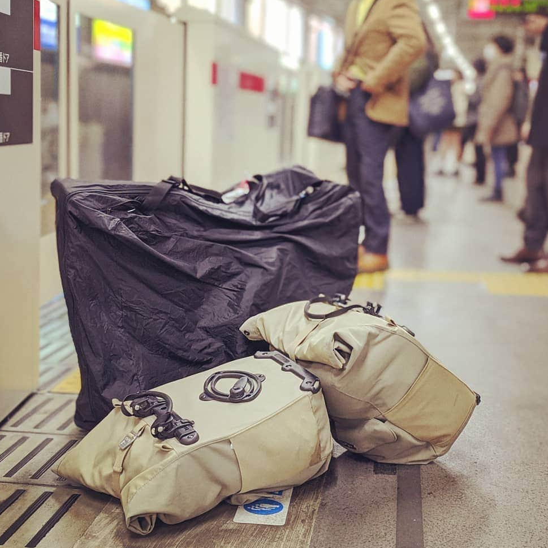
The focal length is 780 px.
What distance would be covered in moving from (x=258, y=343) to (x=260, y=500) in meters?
0.52

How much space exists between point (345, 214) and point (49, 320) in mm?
1603

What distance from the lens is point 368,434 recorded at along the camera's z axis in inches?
78.6

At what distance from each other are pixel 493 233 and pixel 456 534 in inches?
202

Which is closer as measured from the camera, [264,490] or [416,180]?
[264,490]

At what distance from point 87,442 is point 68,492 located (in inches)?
5.7

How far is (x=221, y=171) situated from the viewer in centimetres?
493

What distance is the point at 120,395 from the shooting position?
2.10m

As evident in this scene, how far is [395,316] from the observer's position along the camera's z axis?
3.63 m

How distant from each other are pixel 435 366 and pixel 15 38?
146cm

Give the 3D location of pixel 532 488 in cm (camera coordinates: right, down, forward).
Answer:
(66, 55, 200)

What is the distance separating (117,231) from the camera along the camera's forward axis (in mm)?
2036

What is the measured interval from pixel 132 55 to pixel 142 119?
36 centimetres

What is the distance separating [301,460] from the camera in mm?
1825

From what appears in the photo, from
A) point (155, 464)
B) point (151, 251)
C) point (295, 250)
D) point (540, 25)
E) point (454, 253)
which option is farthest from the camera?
point (454, 253)

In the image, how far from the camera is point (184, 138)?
4.59 meters

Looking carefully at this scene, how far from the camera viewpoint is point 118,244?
2.08 m

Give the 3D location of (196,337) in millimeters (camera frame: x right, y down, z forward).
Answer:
(-221, 181, 2224)

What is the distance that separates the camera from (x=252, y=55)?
571cm

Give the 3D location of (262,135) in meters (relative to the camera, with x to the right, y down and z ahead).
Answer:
(-0.10, -1.13, 6.34)

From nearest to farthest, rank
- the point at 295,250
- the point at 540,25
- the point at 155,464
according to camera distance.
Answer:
the point at 155,464, the point at 295,250, the point at 540,25

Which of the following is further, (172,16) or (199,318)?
(172,16)

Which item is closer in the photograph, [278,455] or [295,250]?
[278,455]
